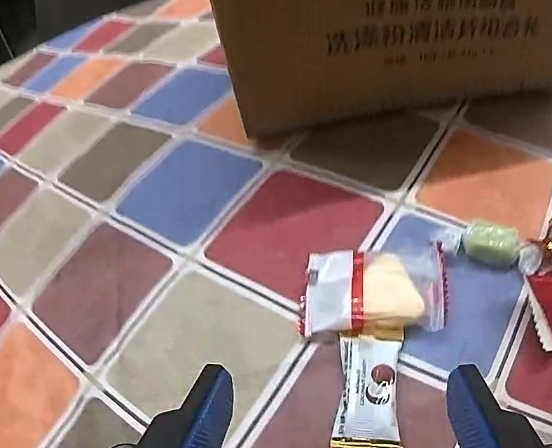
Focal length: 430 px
In this picture, how far from the camera is the point at (345, 388), in millimetres?
=> From the viewpoint of this photo, the point at (345, 388) is 145 millimetres away.
Checking: how far is the point at (126, 325) from my camera right now, in millimetres?
=> The distance between the camera and the point at (126, 325) comes out to 194 millimetres.
For this image, determine the depth of the point at (89, 380). (in millimetres)
=> The distance from the camera to the point at (89, 380) is 179 millimetres.
Is the point at (136, 92) nearer to the camera than the point at (244, 431), or the other way round?
=> In this photo, of the point at (244, 431) and the point at (136, 92), the one closer to the camera is the point at (244, 431).
Roughly how far is the point at (391, 78) from the point at (345, 388) in the actual scene, in millimetres?
=> The 3D distance between the point at (391, 78) and the point at (345, 388) comes to 170 millimetres.
Where along the depth axis is the point at (275, 244), counting from the camera, in millimetres?
=> The point at (275, 244) has a depth from the camera of 207 millimetres.
